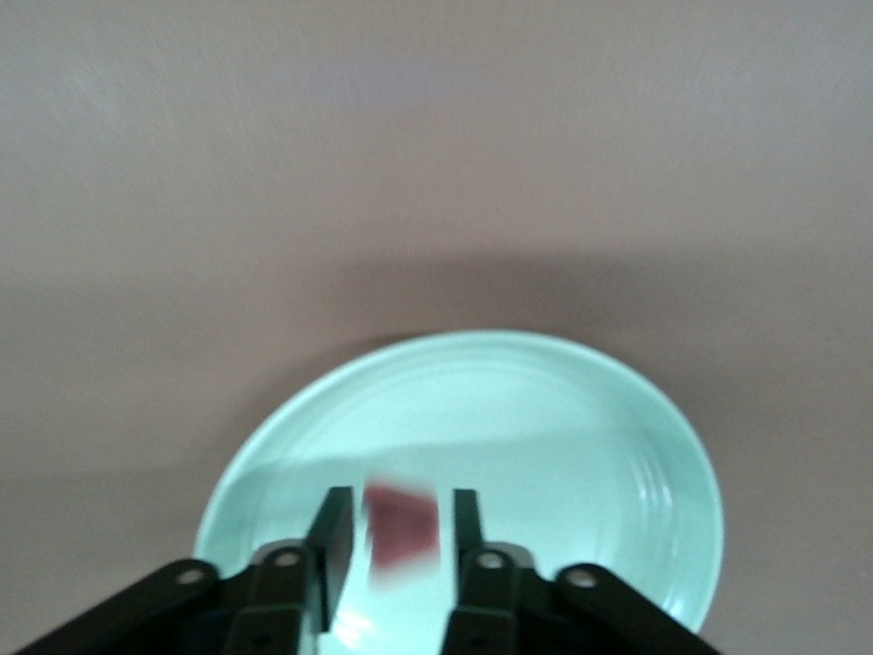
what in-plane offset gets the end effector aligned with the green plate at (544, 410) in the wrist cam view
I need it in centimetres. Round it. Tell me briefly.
Move 5 cm right and 2 cm up.

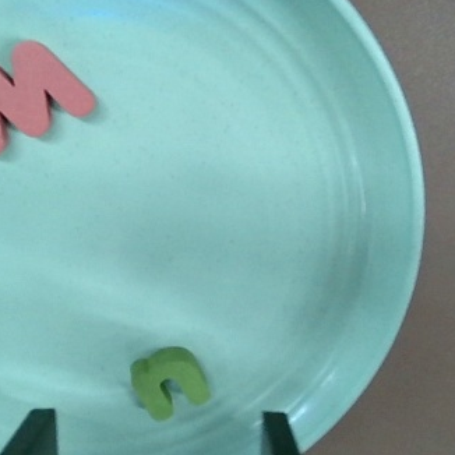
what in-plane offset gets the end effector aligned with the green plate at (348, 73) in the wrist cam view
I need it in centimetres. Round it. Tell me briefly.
Move 5 cm right and 11 cm up.

